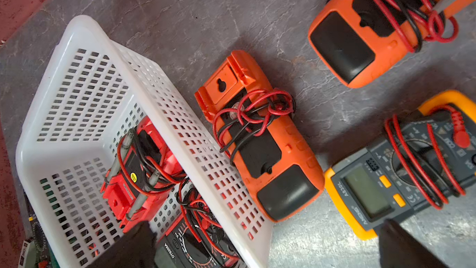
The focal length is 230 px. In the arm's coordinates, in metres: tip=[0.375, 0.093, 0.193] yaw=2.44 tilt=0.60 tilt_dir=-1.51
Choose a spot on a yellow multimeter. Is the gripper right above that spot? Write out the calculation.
Yellow multimeter: pixel (442, 149)
Going straight down, the gripper lands at: (333, 145)
Offset right in the image ≈ 0.089 m
Offset up in the image ≈ 0.014 m
Image right, in the arm's axes = (cos(yaw), sin(yaw)) = (cos(2.44), sin(2.44)) = (-0.764, 0.645)
Image up, in the arm's axes = (-sin(yaw), cos(yaw)) = (-0.645, -0.764)
Move = offset right × image right + offset up × image up = 0.089 × (-0.764, 0.645) + 0.014 × (-0.645, -0.764) = (-0.077, 0.047) m
New position = tip + move = (0.375, 0.093) + (-0.077, 0.047) = (0.298, 0.140) m
Length of the move = √((-0.077)² + 0.047²) = 0.090 m
Lined up (within 0.02 m)? 0.090 ≥ 0.02, so no
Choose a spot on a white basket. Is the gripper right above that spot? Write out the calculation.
White basket: pixel (101, 85)
Going straight down, the gripper lands at: (333, 145)
Offset right in the image ≈ -0.318 m
Offset up in the image ≈ 0.060 m
Image right, in the arm's axes = (cos(yaw), sin(yaw)) = (cos(2.44), sin(2.44)) = (-0.764, 0.645)
Image up, in the arm's axes = (-sin(yaw), cos(yaw)) = (-0.645, -0.764)
Move = offset right × image right + offset up × image up = -0.318 × (-0.764, 0.645) + 0.060 × (-0.645, -0.764) = (0.204, -0.251) m
New position = tip + move = (0.375, 0.093) + (0.204, -0.251) = (0.579, -0.158) m
Length of the move = √(0.204² + (-0.251)²) = 0.323 m
Lined up (within 0.02 m)? 0.323 ≥ 0.02, so no
